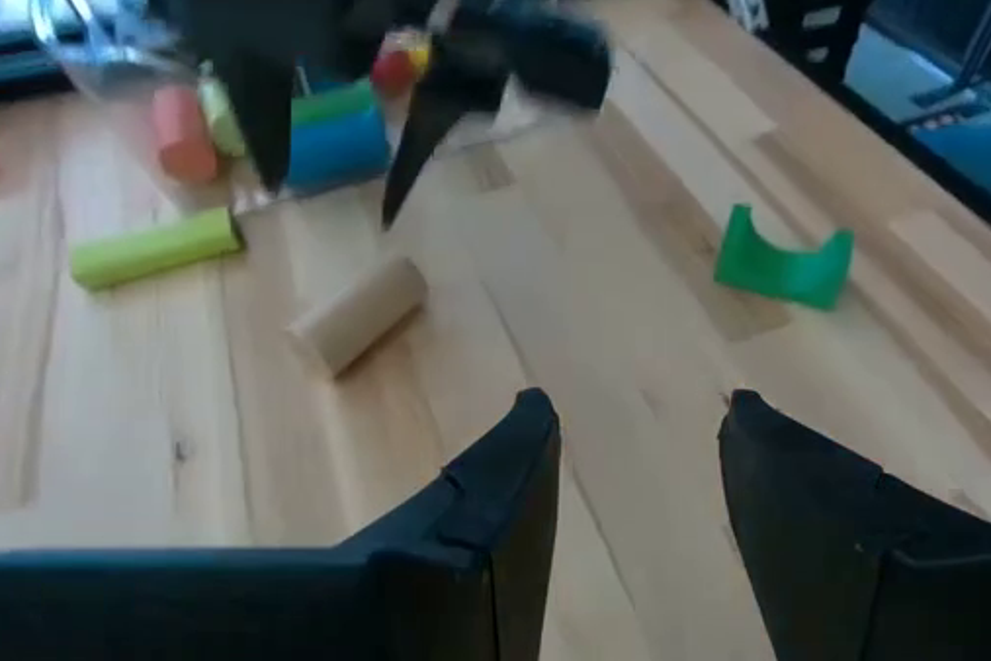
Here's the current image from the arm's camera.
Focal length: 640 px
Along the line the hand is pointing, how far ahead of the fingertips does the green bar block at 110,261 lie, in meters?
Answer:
0.211 meters.
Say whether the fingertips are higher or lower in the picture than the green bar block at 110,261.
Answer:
In the picture, the fingertips appear lower than the green bar block at 110,261.
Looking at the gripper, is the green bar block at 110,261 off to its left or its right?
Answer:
Left, as far as I can tell.
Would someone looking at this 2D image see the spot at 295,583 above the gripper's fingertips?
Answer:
No.
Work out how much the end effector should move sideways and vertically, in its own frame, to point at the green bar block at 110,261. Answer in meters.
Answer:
It's 0.249 meters to the left and 0.027 meters down.
